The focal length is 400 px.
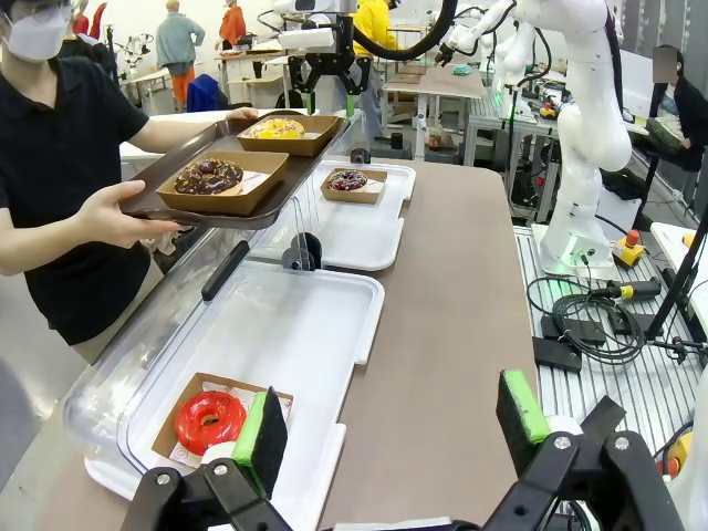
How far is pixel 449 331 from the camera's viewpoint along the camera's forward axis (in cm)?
59.9

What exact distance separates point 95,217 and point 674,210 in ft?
13.150

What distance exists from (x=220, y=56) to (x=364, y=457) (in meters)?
4.664

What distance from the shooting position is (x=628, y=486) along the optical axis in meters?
0.067

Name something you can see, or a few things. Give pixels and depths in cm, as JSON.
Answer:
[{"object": "red donut", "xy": [211, 419], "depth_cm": 44.0}, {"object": "white display tray", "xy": [299, 332], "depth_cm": 58.9}, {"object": "counter", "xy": [443, 332], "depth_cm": 59.9}]

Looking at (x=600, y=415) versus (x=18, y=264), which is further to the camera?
(x=600, y=415)

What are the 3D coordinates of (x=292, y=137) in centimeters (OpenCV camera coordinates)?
(-9.5, -21.0, 60.3)

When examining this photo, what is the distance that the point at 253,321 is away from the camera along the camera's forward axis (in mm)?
607

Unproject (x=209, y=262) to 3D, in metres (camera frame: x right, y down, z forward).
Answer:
(-0.168, -0.010, 0.451)

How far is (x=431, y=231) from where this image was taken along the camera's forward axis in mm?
825

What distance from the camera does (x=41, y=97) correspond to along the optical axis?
18.76 inches

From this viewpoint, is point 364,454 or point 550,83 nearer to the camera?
point 364,454

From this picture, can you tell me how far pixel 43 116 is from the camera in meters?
0.490

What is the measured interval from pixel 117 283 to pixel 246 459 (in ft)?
2.667

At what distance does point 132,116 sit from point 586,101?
0.974 metres

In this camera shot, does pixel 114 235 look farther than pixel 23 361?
No

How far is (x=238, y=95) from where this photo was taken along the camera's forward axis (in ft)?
14.695

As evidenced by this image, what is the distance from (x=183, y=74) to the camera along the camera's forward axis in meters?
3.785
